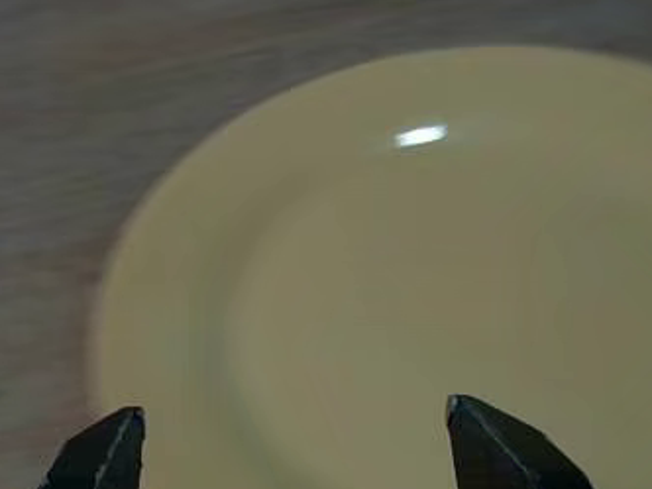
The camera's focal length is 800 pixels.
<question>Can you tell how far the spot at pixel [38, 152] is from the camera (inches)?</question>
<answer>about 11.7 inches</answer>
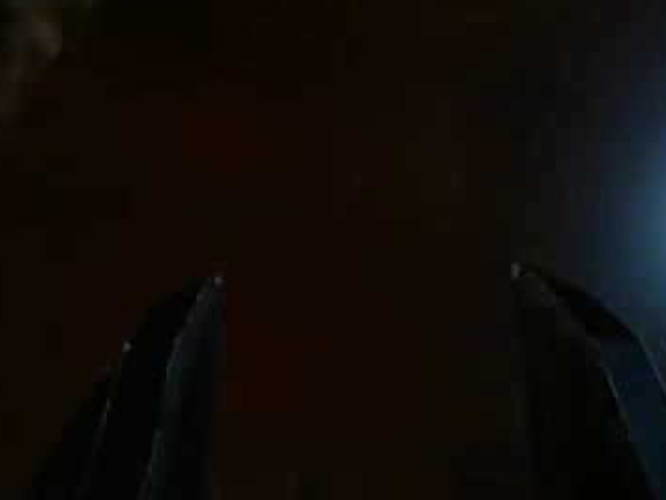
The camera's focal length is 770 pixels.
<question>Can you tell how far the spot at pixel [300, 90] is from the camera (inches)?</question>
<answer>about 13.0 inches</answer>
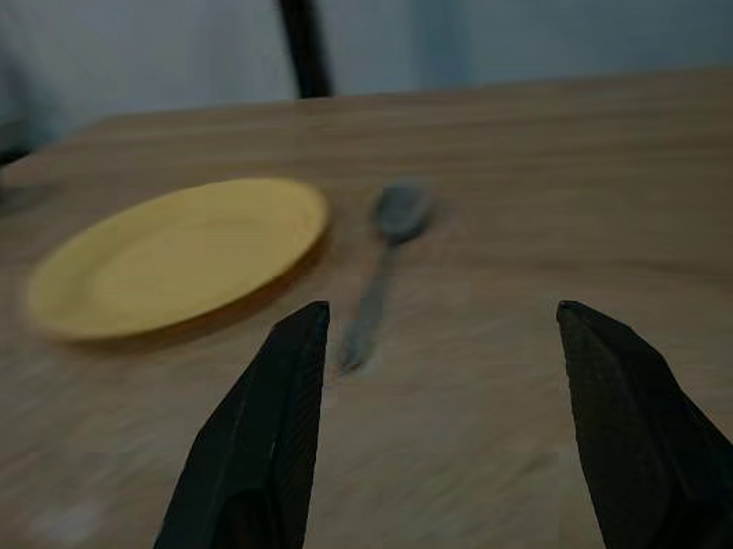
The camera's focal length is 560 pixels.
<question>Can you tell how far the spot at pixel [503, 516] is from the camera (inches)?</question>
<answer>about 7.2 inches</answer>
